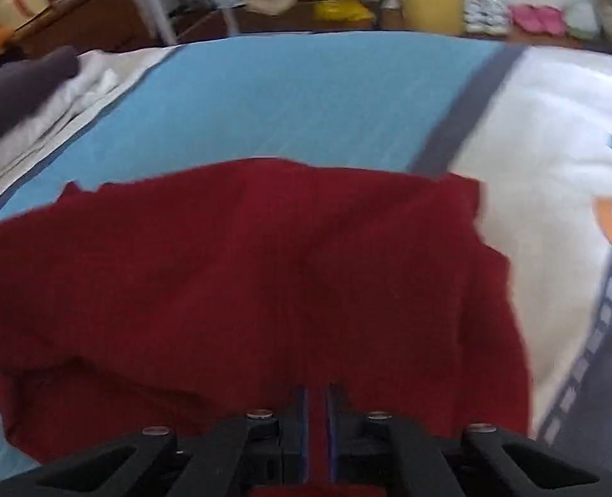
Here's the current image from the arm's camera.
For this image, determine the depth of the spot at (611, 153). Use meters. About 0.299 m.
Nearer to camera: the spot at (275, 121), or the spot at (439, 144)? the spot at (439, 144)
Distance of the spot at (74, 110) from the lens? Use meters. Roughly 0.654 m.
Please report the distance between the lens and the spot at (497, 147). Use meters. Close to 0.336 m.
